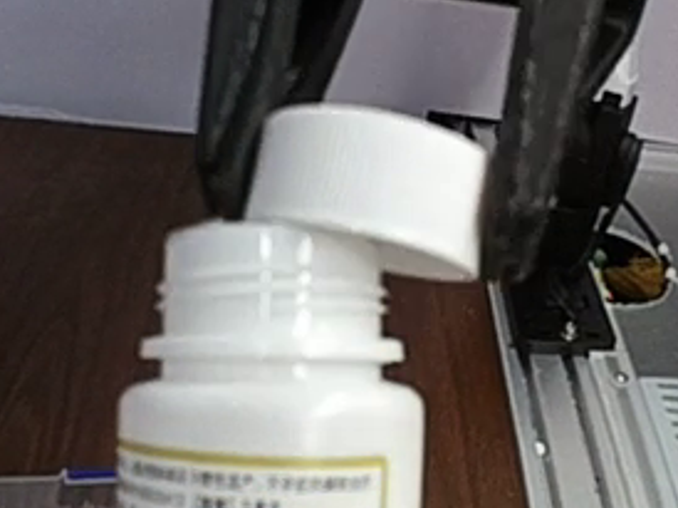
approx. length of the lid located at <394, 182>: 2.3 cm
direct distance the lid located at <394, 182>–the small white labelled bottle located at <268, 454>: 2.8 cm
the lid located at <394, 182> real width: 1.2 cm
